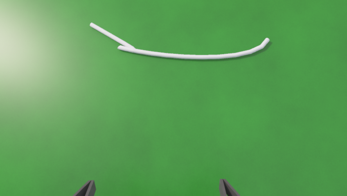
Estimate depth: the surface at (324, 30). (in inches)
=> ~8 inches
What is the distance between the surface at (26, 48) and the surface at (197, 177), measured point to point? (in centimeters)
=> ~17 centimeters
